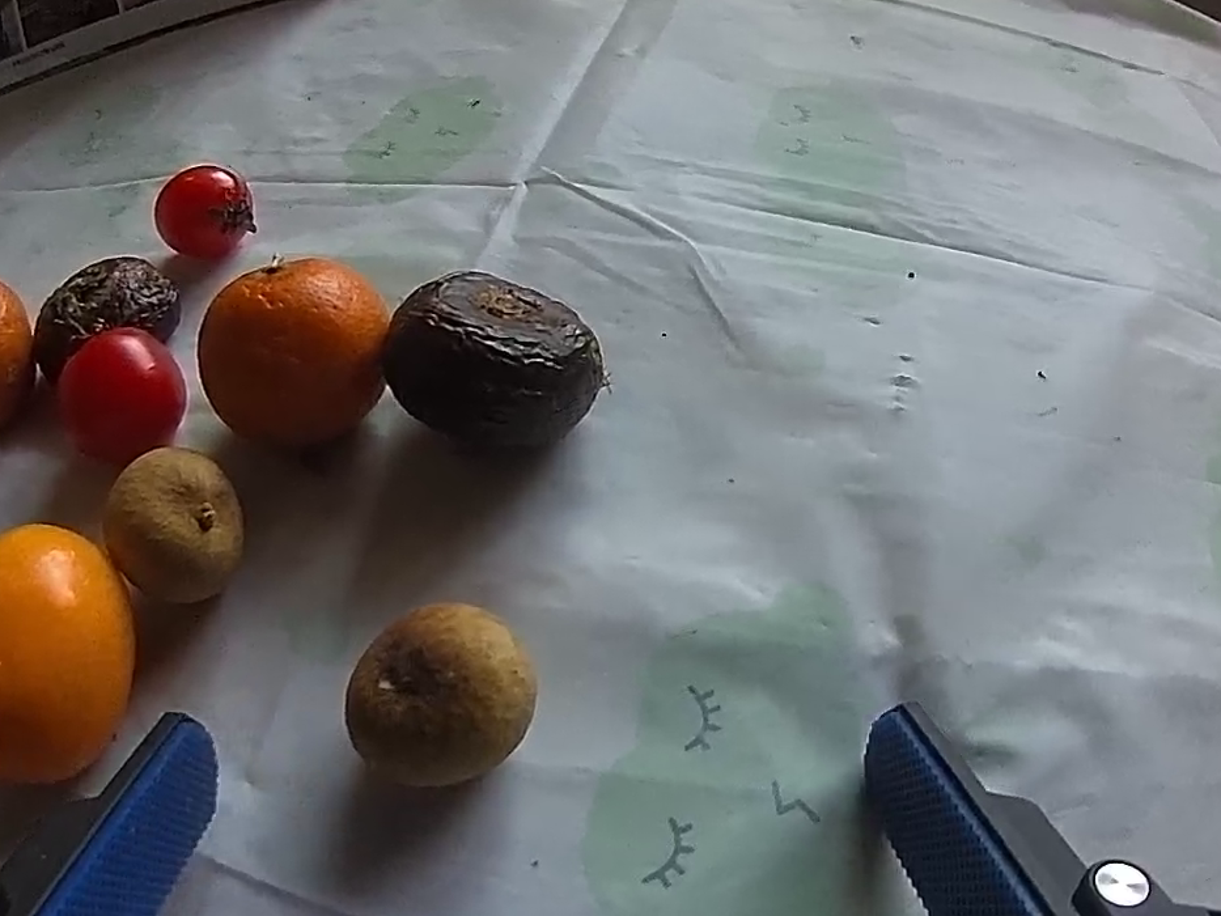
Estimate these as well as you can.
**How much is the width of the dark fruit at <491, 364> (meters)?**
0.039 meters

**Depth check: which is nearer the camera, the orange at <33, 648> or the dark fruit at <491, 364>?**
the orange

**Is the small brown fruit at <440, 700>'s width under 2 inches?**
yes

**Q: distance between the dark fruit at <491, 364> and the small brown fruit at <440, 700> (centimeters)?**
5.7 centimeters

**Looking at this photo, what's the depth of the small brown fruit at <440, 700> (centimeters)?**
10.4 centimeters

